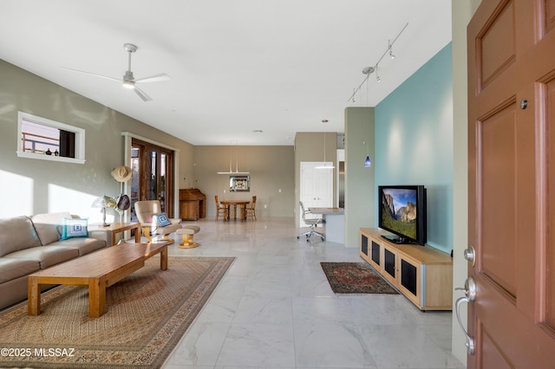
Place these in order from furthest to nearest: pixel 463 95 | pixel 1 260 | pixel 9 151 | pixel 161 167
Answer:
pixel 161 167 > pixel 9 151 > pixel 1 260 > pixel 463 95

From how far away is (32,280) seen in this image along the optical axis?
2.38m

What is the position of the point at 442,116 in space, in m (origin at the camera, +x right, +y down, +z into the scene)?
(1.93, -0.79, 2.91)

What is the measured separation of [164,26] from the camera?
2.52 meters

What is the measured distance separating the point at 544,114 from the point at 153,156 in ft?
25.7

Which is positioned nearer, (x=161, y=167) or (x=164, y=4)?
(x=164, y=4)

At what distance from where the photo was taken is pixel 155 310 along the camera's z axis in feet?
8.32

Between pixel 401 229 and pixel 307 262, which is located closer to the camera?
pixel 401 229

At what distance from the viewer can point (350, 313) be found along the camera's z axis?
2484mm

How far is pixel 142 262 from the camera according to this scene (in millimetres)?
3104

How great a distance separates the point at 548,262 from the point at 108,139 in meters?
6.32

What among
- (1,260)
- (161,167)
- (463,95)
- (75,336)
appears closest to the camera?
(463,95)

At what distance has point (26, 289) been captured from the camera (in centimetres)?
271

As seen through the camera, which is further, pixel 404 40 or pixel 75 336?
pixel 404 40

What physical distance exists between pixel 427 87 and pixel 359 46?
110 cm

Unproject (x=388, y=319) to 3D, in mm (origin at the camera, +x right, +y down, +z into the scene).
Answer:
(1073, 1299, 2402)

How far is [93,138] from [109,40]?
2.74 meters

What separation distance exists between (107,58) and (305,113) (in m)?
3.63

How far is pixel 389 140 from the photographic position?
14.3ft

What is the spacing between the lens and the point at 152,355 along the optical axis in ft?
6.14

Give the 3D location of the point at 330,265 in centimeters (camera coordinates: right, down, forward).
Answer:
(84, 127, 391)

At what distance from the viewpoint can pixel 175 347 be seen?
1.97 meters

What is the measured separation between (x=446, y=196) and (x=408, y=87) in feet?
5.93
